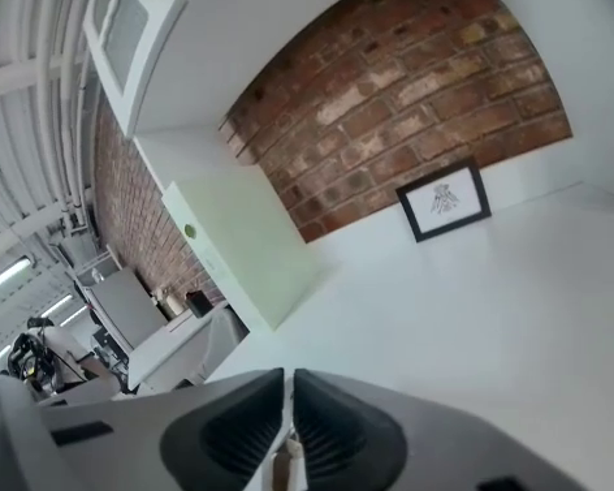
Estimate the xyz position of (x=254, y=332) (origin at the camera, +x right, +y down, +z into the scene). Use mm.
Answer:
(-105, 174, 359)

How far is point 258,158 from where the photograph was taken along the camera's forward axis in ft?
1.87

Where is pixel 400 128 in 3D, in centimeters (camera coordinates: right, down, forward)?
(20.4, -26.0, 38.9)

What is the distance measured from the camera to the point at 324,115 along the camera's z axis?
44.3 centimetres

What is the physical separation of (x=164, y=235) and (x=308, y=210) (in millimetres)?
1014

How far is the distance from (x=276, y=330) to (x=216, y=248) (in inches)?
7.29

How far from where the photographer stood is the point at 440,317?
0.18m

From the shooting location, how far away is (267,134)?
1.724ft

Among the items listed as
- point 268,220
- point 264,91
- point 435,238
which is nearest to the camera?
point 435,238

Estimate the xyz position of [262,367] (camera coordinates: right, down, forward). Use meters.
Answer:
(-0.066, 0.183, 0.254)

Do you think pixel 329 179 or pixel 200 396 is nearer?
pixel 200 396

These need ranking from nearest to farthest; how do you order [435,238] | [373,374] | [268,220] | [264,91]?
[373,374] < [435,238] < [268,220] < [264,91]

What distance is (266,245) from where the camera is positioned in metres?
0.40

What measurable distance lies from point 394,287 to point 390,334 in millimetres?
97

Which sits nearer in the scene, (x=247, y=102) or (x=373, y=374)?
(x=373, y=374)

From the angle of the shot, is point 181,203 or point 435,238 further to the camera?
point 435,238

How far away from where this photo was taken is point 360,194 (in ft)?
1.61

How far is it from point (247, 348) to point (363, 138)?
517mm

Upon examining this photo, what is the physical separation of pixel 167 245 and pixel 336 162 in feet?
3.83

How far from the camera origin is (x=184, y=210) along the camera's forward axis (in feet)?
0.97

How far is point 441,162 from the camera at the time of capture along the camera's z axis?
378 millimetres

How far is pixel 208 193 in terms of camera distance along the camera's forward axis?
1.084 feet

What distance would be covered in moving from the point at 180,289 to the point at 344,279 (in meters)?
1.42
